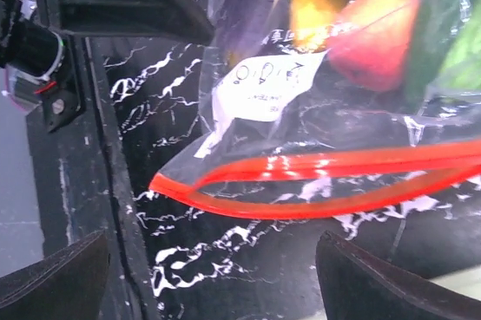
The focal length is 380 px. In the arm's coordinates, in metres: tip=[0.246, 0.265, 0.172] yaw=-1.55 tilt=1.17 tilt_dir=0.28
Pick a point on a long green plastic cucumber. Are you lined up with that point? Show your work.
Long green plastic cucumber: pixel (480, 37)
Spot straight below the gripper: (319, 253)
Gap right in the picture ~ 0.116 m
Gap up in the picture ~ 0.120 m
Picture right, in the arm's axes = (cos(yaw), sin(yaw)) = (cos(-1.55), sin(-1.55)) = (0.021, -1.000)
Picture up, in the arm's axes = (-sin(yaw), cos(yaw)) = (1.000, 0.021)
Move = gap right * picture right + gap up * picture up = 0.116 * (0.021, -1.000) + 0.120 * (1.000, 0.021) = (0.122, -0.113) m
New position = tip + move = (0.246, 0.265) + (0.122, -0.113) = (0.368, 0.152) m
Distance to move = sqrt(0.122**2 + (-0.113)**2) = 0.166 m
Lined up (within 0.02 m)? 0.166 >= 0.02, so no
